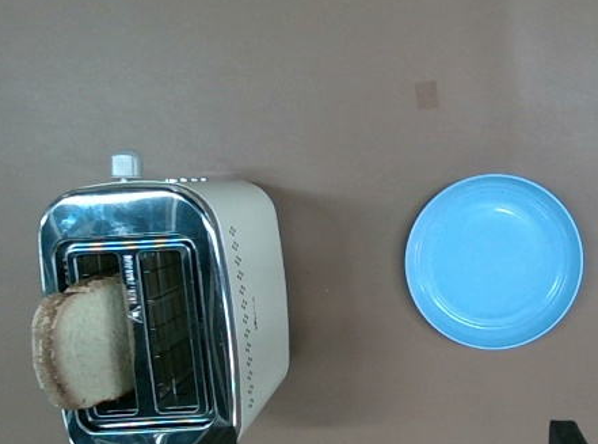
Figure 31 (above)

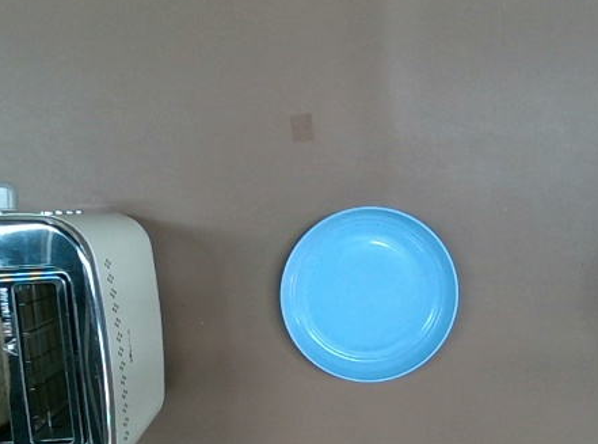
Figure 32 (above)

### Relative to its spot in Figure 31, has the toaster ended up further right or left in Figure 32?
left

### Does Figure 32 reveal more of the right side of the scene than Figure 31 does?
yes

